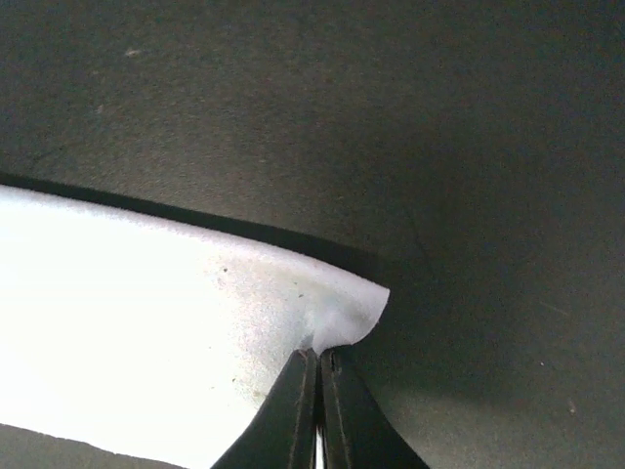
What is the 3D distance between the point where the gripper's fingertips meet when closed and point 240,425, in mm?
28

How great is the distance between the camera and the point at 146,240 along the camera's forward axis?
3.52 inches

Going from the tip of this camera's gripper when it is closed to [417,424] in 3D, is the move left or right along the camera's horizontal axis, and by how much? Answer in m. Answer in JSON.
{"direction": "right", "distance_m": 0.025}

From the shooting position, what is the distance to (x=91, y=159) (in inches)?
3.55

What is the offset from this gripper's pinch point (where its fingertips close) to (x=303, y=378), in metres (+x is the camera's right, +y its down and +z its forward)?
(-0.004, -0.006, -0.021)

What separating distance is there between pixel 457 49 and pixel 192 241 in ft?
0.230

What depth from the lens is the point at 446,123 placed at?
0.081 m

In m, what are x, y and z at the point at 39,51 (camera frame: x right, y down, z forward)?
(-0.061, -0.042, 0.086)

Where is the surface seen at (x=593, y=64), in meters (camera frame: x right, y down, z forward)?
(0.057, -0.034, 0.075)

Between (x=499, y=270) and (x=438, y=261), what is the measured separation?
0.014 m

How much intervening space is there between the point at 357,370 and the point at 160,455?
0.203ft

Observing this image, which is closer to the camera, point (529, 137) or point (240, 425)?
point (529, 137)

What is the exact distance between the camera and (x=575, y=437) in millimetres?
94

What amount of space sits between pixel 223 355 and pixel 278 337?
1.5 centimetres

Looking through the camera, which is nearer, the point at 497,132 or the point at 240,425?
the point at 497,132

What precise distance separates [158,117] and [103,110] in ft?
0.044

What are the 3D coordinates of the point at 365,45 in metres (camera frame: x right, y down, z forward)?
(0.012, -0.039, 0.079)

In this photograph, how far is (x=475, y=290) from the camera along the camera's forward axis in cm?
8.8

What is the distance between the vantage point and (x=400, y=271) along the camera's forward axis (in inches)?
3.49

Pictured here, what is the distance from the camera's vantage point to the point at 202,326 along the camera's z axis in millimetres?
94

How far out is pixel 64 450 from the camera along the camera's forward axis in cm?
11.1

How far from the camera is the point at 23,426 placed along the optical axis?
0.355 feet

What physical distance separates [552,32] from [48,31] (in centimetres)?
10.7

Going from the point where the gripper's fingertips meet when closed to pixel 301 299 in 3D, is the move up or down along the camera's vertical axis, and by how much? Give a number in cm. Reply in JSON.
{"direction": "up", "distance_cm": 1.8}
